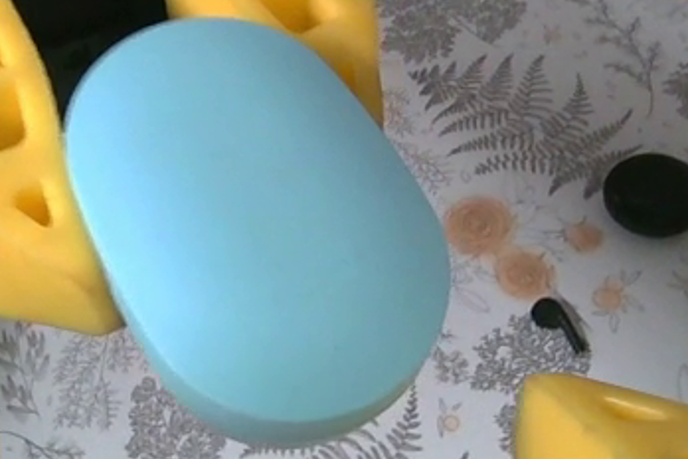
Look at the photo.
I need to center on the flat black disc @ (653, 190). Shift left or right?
right
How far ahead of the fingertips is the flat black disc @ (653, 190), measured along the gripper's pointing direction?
approximately 27.9 cm
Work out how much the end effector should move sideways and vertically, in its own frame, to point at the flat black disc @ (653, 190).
right 21.6 cm; down 13.3 cm
